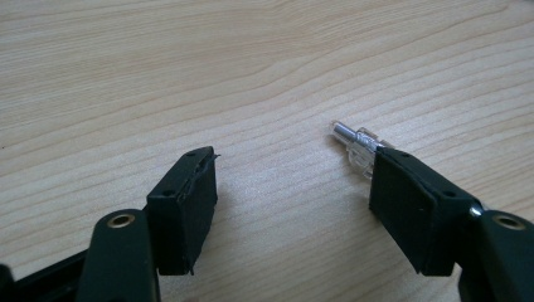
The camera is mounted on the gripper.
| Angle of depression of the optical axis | 60° |
